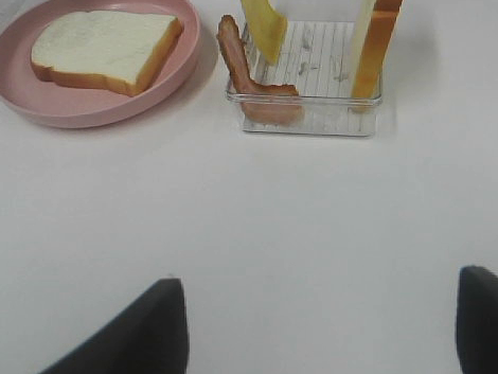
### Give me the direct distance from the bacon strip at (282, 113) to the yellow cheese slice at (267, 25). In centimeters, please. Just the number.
12.9

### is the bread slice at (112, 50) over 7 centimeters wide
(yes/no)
yes

